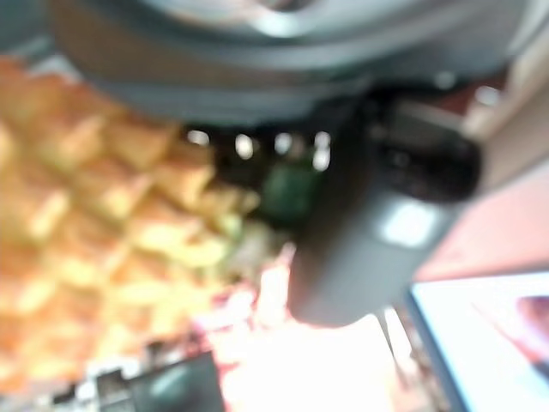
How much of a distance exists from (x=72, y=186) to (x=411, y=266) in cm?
9.3

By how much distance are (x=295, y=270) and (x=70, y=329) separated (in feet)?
0.231

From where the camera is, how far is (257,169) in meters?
0.092

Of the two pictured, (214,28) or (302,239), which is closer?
(214,28)

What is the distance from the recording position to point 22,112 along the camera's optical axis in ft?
0.231

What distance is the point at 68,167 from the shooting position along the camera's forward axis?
0.241 feet

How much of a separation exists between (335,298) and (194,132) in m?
0.072

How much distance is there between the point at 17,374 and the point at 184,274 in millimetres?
54

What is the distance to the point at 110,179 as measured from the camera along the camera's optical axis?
74 mm

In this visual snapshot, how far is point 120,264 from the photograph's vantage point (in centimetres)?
7.7

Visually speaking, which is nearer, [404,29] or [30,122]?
[404,29]

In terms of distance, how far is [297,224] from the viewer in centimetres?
9.2

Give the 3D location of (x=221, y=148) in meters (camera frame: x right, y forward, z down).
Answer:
(-0.023, 0.093, -0.024)

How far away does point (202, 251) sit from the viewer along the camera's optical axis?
0.087 metres

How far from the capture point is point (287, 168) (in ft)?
0.289

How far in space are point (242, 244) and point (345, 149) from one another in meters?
0.052

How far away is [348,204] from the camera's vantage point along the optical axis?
5.8 centimetres

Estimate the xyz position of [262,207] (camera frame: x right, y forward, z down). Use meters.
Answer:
(-0.009, 0.095, -0.003)

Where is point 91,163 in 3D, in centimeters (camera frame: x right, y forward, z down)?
(-5.6, 7.5, -1.5)

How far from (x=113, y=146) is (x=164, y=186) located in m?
0.018
